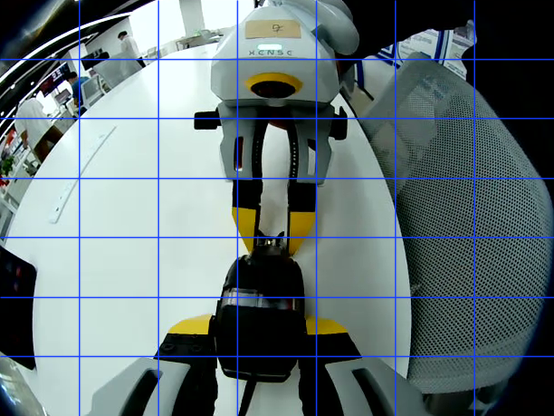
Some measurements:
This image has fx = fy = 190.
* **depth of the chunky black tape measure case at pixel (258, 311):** 8 centimetres
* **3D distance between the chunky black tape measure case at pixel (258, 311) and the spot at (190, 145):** 27 centimetres
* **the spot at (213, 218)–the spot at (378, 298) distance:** 19 centimetres
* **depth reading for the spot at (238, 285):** 9 centimetres
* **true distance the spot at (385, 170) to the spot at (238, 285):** 30 centimetres
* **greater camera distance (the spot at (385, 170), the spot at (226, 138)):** The spot at (385, 170)
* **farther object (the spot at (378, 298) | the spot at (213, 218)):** The spot at (213, 218)
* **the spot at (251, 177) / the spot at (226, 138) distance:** 4 centimetres
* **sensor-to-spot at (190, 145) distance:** 27 centimetres
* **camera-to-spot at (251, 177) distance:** 16 centimetres
